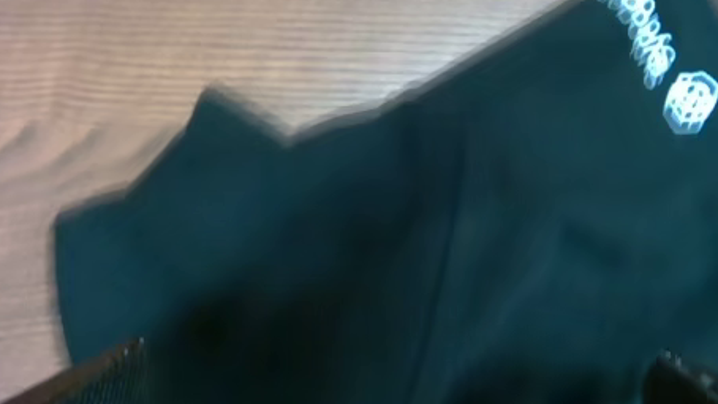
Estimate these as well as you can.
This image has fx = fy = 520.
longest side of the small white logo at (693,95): 2.8 cm.
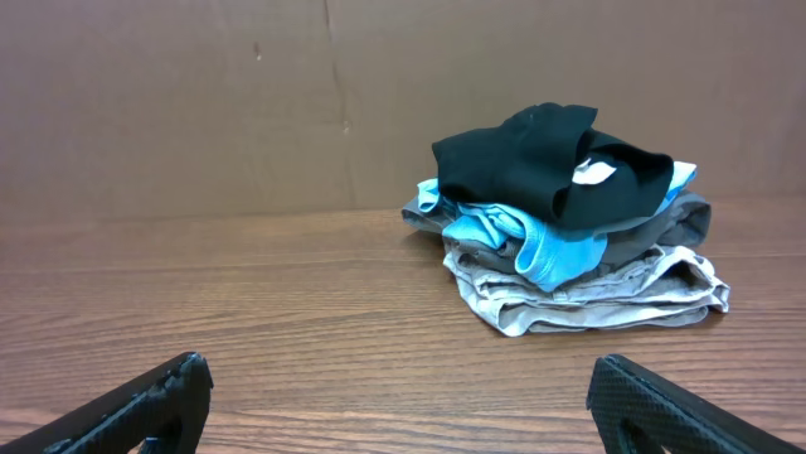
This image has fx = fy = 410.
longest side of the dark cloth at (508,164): 21.4 cm.
